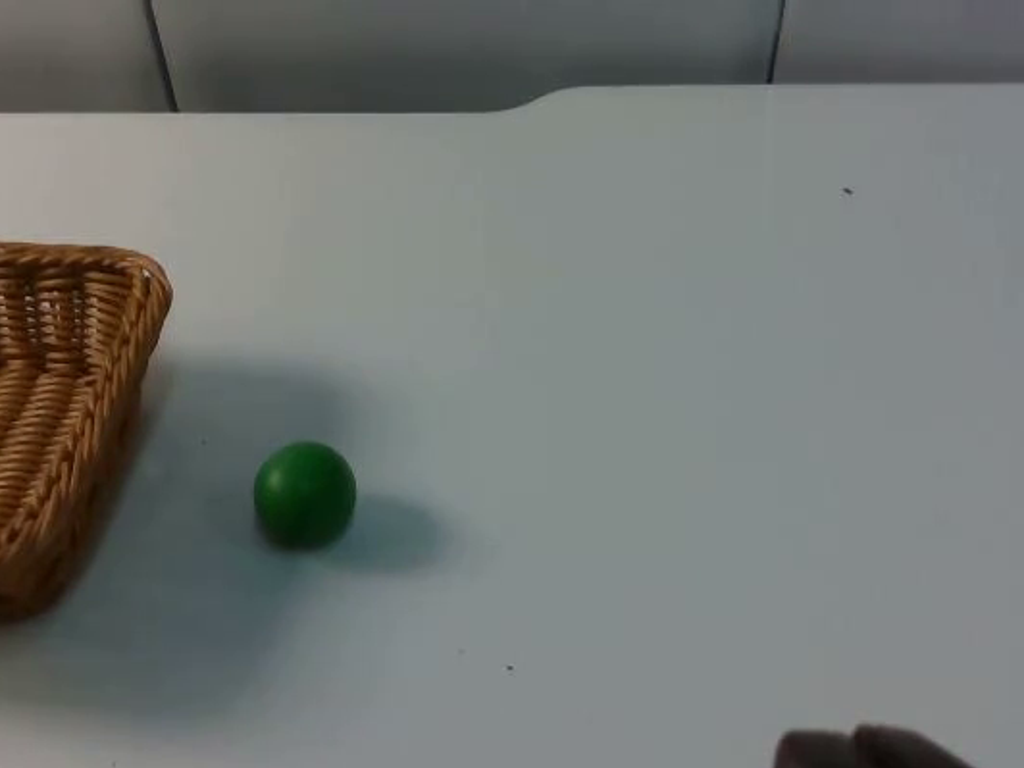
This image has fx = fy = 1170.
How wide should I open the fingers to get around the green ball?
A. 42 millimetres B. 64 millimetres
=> A.
